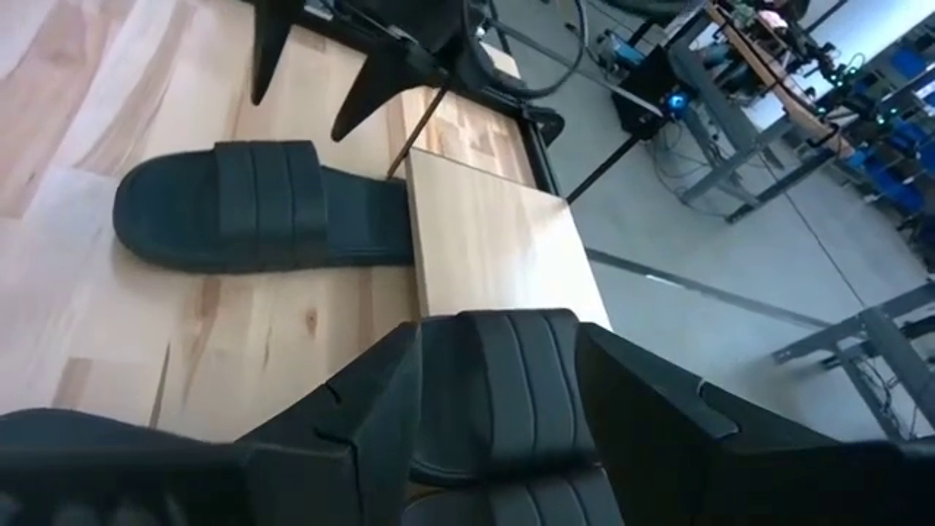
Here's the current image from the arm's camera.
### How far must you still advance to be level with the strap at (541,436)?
113 mm in the pointing direction.

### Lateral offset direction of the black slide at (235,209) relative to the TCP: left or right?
Easy: left.

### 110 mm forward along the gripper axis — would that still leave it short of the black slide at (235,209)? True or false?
True

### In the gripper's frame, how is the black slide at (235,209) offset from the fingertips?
Shift 155 mm left, 20 mm down and 194 mm forward.

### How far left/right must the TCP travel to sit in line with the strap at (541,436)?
Estimate: 31 mm right.

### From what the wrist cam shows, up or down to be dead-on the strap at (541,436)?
Looks like down.

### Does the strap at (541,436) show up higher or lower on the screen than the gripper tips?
In the shot, the strap at (541,436) appears lower than the gripper tips.

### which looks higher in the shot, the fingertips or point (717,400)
In the shot, the fingertips appear higher than point (717,400).

